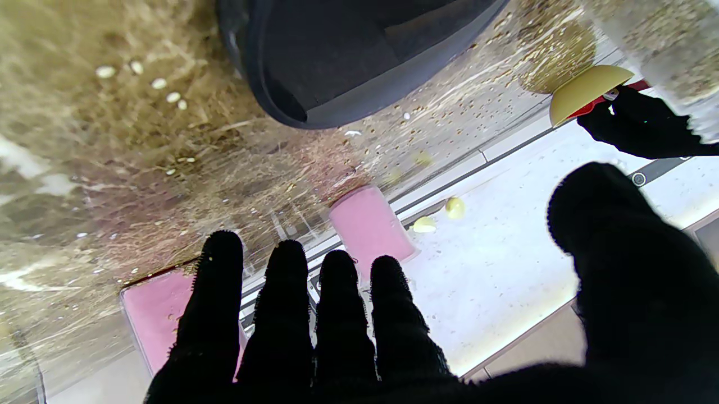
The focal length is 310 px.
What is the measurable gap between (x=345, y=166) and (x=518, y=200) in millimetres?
575

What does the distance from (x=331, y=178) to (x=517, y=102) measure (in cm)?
24.1

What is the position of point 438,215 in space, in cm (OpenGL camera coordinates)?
(19.1, -3.2, -65.9)

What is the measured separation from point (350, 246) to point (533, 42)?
0.203 metres

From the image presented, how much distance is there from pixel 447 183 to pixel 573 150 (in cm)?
28.7

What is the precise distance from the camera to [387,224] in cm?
28.2

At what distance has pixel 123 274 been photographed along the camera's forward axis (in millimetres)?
171

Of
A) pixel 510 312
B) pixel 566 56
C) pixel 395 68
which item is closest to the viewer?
pixel 395 68

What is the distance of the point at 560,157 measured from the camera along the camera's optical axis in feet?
2.162

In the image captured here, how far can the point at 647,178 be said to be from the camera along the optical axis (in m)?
0.643

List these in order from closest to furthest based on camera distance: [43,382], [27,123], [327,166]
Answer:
1. [27,123]
2. [327,166]
3. [43,382]

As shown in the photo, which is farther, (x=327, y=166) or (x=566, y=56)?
(x=566, y=56)

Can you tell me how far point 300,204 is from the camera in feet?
0.767

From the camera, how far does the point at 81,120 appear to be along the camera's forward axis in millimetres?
71

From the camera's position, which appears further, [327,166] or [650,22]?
[327,166]

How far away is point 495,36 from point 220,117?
13.6 cm

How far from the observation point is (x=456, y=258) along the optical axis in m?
0.643

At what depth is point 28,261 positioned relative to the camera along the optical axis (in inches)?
4.31

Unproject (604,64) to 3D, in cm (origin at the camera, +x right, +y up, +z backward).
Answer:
(33.1, 17.7, -39.1)

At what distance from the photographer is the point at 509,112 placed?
36.1cm

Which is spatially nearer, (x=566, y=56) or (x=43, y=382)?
(x=566, y=56)

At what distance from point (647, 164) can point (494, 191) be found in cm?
33.1

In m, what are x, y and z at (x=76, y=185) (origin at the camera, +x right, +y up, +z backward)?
(-0.080, 0.005, -0.089)
